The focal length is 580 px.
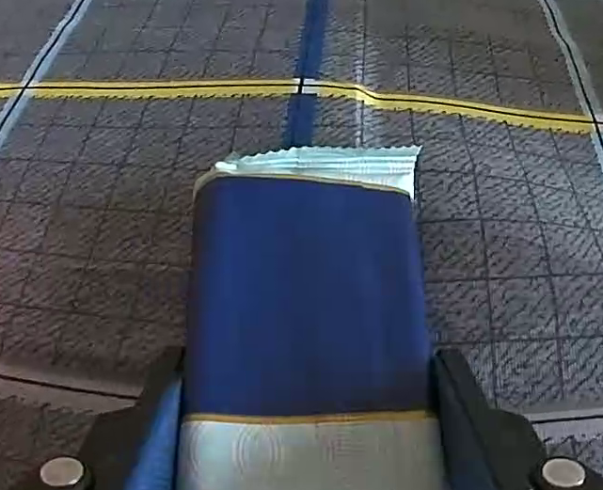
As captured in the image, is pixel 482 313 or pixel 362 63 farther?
pixel 362 63

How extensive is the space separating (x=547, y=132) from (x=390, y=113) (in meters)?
0.053

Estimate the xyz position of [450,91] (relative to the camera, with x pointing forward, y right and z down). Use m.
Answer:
(0.186, 0.050, -0.051)

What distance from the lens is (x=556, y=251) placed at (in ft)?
0.477

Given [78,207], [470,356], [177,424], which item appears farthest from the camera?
[78,207]

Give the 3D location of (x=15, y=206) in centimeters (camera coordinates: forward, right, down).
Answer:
(15.7, -8.5, -1.0)

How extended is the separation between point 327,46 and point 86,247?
0.112 m

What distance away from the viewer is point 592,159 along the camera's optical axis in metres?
0.167

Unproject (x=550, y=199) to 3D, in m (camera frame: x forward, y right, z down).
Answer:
(0.157, 0.072, -0.012)

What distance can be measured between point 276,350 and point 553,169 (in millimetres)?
107

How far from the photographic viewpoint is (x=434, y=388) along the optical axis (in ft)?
0.354

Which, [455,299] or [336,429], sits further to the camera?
[455,299]

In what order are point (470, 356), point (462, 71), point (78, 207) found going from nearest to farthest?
point (470, 356)
point (78, 207)
point (462, 71)

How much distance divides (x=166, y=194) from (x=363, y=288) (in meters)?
0.068

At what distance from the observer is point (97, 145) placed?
172 mm

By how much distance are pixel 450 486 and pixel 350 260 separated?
52 millimetres

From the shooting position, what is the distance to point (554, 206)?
6.11 inches

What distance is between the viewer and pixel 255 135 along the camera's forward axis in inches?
6.79

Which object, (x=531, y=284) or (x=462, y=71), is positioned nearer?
(x=531, y=284)

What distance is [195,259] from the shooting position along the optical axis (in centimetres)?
12.4

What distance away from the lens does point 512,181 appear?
0.161m

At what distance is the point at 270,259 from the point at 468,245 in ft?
0.184

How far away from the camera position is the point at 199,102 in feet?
0.597
